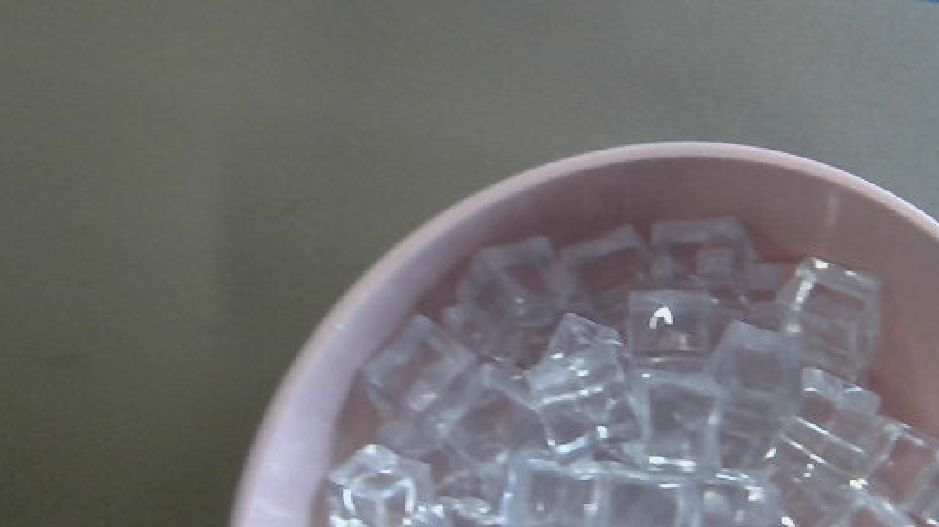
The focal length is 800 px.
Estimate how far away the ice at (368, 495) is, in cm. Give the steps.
True size ~ 2.9 cm
Edges: (325, 486), (427, 508)
Size in pixels = sqrt((427 - 325)**2 + (508 - 486)**2) = 104 px
Depth = focal length * true size / size in pixels = 800 * 2.9 / 104 = 22.3 cm
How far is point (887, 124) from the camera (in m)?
0.283
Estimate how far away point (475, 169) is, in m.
0.273
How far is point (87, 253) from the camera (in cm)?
26.5
